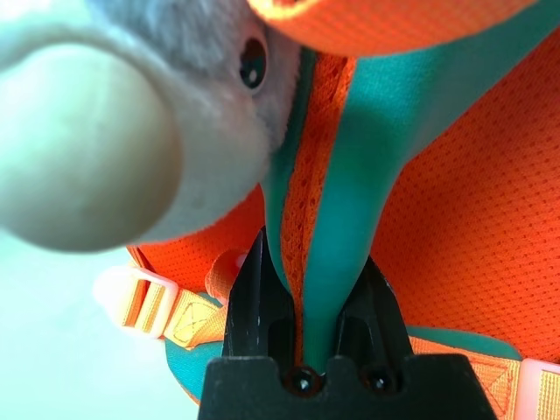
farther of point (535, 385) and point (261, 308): point (535, 385)
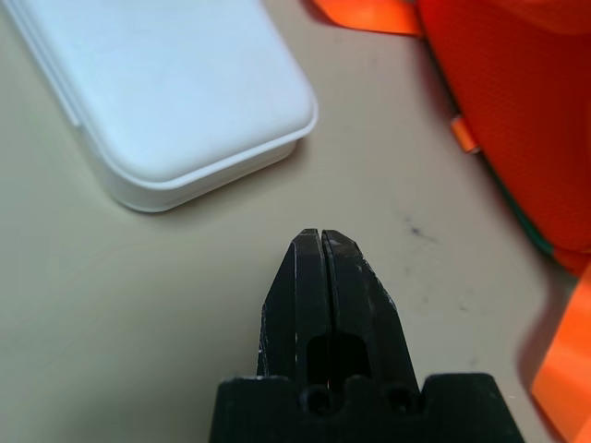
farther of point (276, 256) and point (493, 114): point (493, 114)
